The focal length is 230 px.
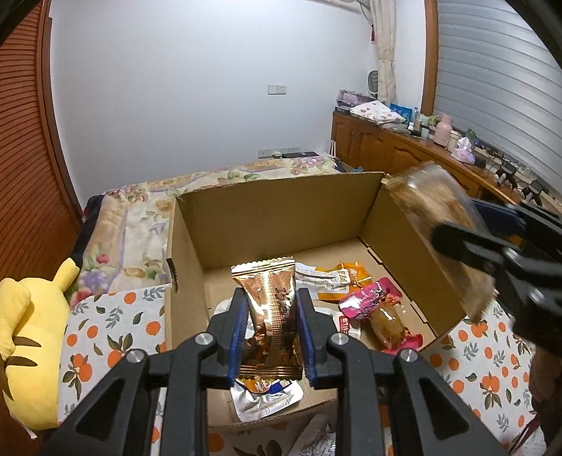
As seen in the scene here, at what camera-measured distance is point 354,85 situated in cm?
189.2

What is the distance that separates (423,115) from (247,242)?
1860mm

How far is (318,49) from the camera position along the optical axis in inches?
62.17

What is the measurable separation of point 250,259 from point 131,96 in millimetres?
1806

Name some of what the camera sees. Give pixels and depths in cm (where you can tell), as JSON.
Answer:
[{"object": "gold foil snack packet", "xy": [270, 305], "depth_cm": 11.1}, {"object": "yellow plush toy", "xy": [30, 324]}, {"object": "open cardboard box", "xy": [274, 215], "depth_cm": 30.2}]

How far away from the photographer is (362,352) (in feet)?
0.23

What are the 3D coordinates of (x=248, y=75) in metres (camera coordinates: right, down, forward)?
(-0.253, -1.240, 1.562)

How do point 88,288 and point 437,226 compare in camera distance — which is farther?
point 88,288

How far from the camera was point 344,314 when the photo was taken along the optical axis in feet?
0.84

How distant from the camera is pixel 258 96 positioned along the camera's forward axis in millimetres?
1700

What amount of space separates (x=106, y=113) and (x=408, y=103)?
2484 millimetres

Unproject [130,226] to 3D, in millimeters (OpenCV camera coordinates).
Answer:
(-606, -10, 792)

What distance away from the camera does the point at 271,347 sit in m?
0.10

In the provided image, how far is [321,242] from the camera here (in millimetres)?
358

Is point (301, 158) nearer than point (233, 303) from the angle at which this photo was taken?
No

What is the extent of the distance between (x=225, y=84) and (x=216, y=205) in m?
1.74

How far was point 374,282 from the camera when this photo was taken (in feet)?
1.01
